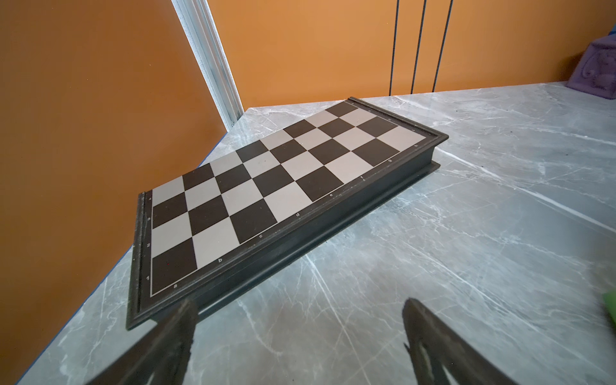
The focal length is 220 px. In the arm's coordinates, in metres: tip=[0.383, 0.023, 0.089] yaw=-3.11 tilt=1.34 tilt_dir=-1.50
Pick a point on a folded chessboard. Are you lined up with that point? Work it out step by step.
Folded chessboard: pixel (267, 187)
Where the gripper would land, going straight down: (318, 361)
Offset right in the picture ≈ -0.042 m
Offset up in the picture ≈ 0.130 m
Picture right, in the arm's axes = (cos(yaw), sin(yaw)) = (cos(-3.11), sin(-3.11)) = (-1.000, -0.032)
Picture up, in the arm's axes = (-sin(yaw), cos(yaw)) = (0.032, -1.000)
Move = offset right × picture right + offset up × picture up = -0.042 × (-1.000, -0.032) + 0.130 × (0.032, -1.000) = (0.046, -0.129) m
Goal = tip + move = (0.383, 0.023) + (0.046, -0.129) = (0.429, -0.106) m
Distance to move = √(0.046² + (-0.129)²) = 0.137 m
Lined up (within 0.02 m)? 0.137 ≥ 0.02, so no
